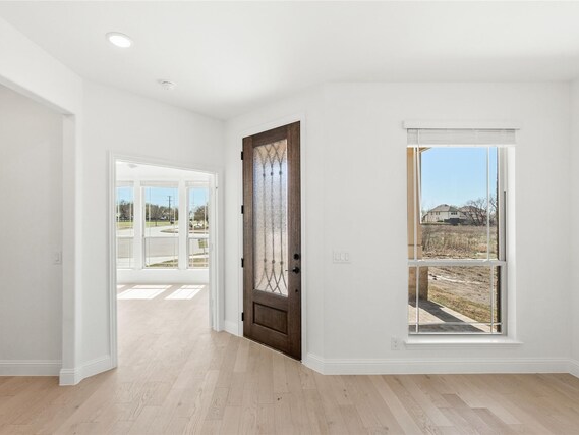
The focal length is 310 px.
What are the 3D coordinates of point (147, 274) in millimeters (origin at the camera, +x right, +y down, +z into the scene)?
(-3086, 1233, 6665)

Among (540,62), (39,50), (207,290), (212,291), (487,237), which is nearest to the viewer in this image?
(39,50)

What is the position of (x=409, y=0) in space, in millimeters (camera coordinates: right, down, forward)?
(702, -1273, 1880)

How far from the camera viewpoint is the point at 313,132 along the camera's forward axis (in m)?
3.02

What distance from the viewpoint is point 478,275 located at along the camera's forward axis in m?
3.15

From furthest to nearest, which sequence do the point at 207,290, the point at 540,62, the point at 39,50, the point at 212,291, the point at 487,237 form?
1. the point at 207,290
2. the point at 212,291
3. the point at 487,237
4. the point at 540,62
5. the point at 39,50

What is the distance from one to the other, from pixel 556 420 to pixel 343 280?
1.73 m

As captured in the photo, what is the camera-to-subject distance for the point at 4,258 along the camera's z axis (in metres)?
2.72

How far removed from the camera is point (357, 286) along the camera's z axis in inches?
115

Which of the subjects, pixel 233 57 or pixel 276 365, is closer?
pixel 233 57

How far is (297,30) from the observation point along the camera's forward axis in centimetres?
212

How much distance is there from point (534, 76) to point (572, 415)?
272 cm

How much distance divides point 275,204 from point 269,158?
1.67ft

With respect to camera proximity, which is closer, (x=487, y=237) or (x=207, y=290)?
(x=487, y=237)

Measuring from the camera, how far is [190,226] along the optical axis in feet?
22.4

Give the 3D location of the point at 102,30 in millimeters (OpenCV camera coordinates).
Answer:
(-1259, -1257, 2057)

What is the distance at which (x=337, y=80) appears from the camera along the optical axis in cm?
289

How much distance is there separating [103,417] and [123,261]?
5.11 meters

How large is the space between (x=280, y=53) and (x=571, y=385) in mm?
3652

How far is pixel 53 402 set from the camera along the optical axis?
2333 mm

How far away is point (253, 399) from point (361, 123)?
99.1 inches

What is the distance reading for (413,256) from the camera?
10.1 feet

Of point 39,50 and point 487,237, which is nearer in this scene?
point 39,50
